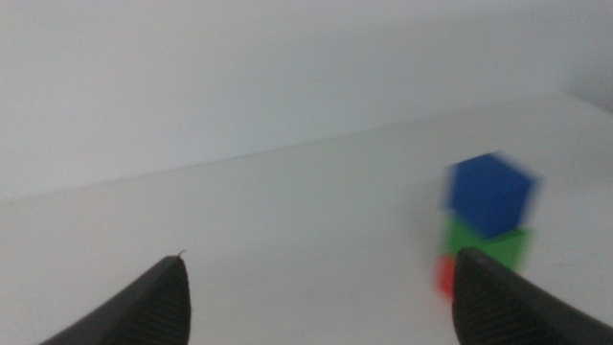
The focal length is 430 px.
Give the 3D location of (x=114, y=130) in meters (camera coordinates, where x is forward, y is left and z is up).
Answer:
(0.580, 0.262, 0.059)

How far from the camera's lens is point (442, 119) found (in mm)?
713

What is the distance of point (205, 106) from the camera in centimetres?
60.5

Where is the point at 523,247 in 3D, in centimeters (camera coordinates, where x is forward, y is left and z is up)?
(39.2, -19.1, -6.6)

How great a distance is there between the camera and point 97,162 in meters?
0.597

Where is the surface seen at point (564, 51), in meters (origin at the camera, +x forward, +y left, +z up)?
(0.769, -0.448, 0.218)

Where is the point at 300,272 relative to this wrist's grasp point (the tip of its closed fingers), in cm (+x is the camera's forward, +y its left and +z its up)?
(34.5, 1.5, -7.6)

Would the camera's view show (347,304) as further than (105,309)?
Yes

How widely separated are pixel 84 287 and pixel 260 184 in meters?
0.240

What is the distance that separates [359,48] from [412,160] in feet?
0.597

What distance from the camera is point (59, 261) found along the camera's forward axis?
488 mm

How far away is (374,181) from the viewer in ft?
1.936

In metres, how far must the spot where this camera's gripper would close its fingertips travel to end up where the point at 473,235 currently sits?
0.297

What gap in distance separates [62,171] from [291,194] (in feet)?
1.017

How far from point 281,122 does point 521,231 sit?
0.384m

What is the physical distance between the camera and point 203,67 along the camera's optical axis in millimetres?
574

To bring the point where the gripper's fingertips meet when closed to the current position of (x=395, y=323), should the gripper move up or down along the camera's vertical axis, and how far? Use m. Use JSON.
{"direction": "down", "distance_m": 0.112}

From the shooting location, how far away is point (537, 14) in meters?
0.707

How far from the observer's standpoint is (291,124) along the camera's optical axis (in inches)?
26.39

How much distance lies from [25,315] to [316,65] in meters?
0.462

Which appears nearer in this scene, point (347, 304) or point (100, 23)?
point (347, 304)

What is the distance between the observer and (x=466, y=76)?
731mm

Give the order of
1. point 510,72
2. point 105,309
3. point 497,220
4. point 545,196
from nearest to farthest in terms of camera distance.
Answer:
1. point 105,309
2. point 497,220
3. point 545,196
4. point 510,72

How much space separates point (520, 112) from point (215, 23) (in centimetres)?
50.6

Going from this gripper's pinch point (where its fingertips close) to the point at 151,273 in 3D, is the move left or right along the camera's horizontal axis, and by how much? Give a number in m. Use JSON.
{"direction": "left", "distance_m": 0.042}

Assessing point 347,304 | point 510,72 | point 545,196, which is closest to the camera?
point 347,304
